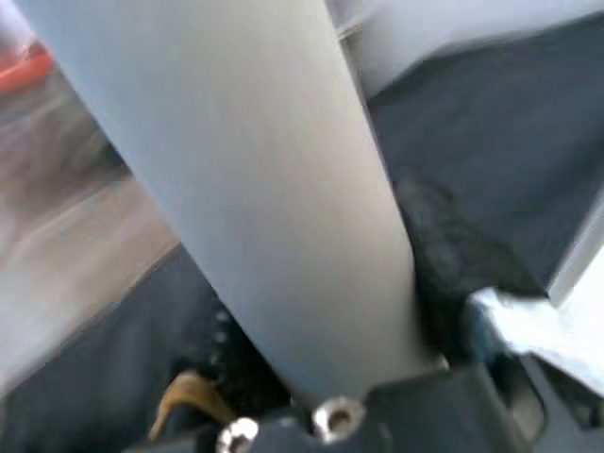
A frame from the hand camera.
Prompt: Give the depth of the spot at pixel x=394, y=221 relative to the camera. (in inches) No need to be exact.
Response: 2 inches.

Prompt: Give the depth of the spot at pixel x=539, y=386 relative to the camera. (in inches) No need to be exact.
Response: 2 inches.

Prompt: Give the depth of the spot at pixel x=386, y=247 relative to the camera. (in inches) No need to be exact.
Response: 2 inches.

